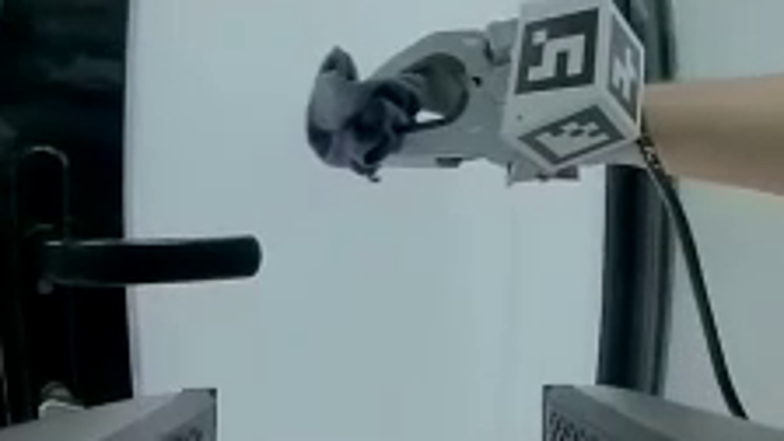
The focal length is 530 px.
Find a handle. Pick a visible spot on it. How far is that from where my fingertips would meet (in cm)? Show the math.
Where the fingertips would meet: at (404, 395), depth ≈ 11.0 cm
Handle: at (152, 264), depth ≈ 25.5 cm
Ahead = object depth - fingertip depth = 25.5 - 11.0 = 14.5 cm
Right of the fingertips ≈ -11.8 cm
Down from the fingertips ≈ 0.4 cm
Straight-line distance = sqrt(ahead^2 + right^2 + down^2) = sqrt(14.5^2 + (-11.8)^2 + 0.4^2) = 18.7 cm
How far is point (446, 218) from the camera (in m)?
0.520
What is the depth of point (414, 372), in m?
0.492
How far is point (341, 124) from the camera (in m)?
0.371
